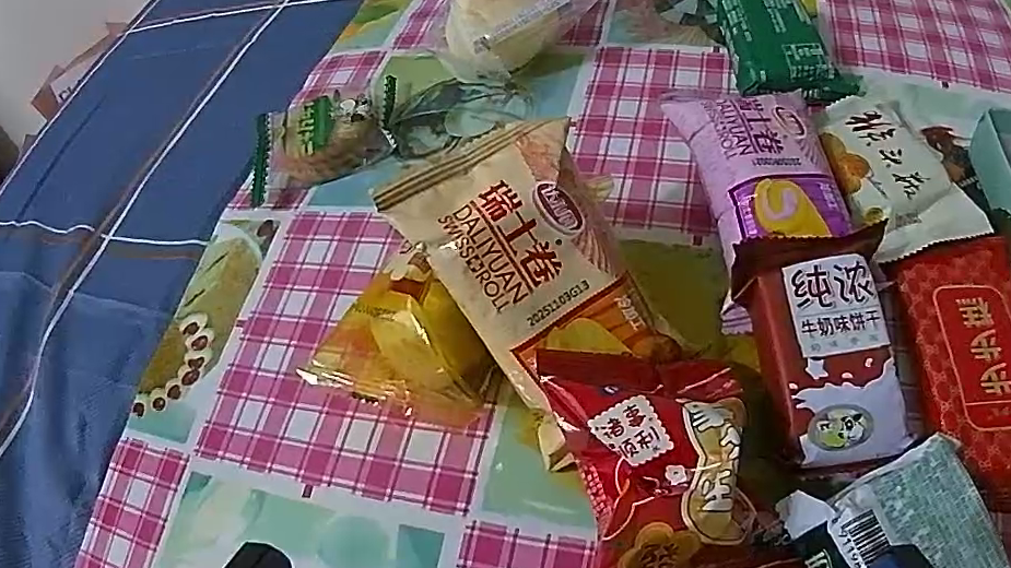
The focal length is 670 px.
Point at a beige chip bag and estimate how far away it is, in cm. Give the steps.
Position in the image: (504, 215)
Opposite edges: (458, 305), (609, 230)
Apparent size = √((609 − 458)² + (305 − 230)²) = 169 px
Physical size ≈ 5.0 cm
Depth = focal length × physical size ÷ apparent size = 670 × 5.0 ÷ 169 = 19.8 cm
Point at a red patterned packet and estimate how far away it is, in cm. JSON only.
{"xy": [656, 437], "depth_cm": 17.3}
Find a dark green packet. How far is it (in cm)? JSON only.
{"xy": [765, 23], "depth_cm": 28.4}
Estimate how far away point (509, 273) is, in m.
0.19
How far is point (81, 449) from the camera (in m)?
0.24
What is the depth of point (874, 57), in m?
0.30
